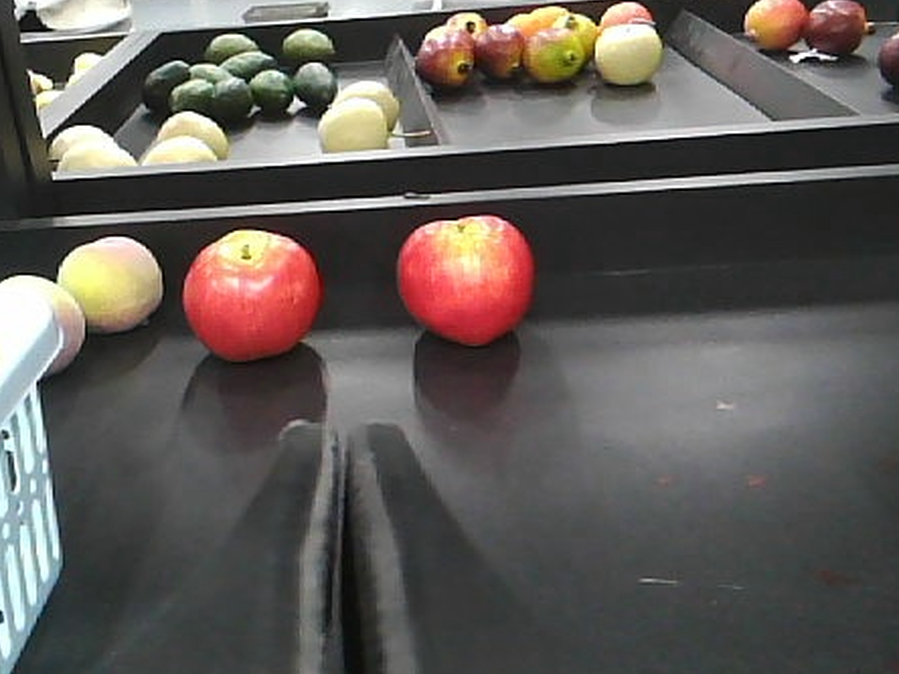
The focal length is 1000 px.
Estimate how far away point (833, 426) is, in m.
0.600
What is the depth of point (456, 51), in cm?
136.1
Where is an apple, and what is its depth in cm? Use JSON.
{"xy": [462, 268], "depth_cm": 69.3}
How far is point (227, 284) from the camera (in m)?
0.697
